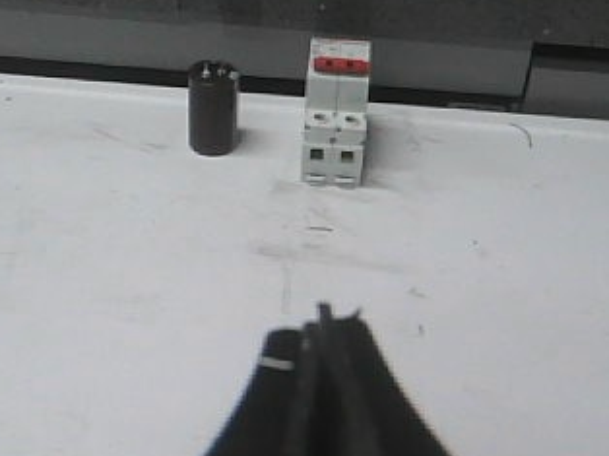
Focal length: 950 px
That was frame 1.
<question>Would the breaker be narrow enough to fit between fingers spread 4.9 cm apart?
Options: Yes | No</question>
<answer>Yes</answer>
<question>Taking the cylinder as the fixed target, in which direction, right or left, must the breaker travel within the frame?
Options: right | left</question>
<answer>left</answer>
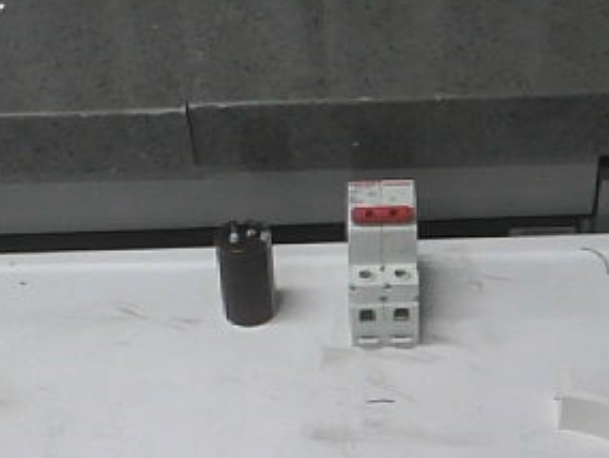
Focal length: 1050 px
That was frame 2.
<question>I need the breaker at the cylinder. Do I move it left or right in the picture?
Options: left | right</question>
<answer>left</answer>
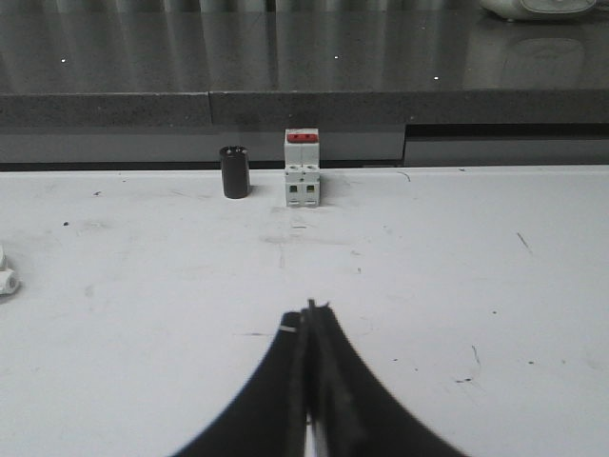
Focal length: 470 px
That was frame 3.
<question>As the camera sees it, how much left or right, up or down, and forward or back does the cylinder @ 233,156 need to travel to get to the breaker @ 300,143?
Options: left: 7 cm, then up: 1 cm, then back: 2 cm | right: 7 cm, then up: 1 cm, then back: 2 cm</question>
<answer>right: 7 cm, then up: 1 cm, then back: 2 cm</answer>
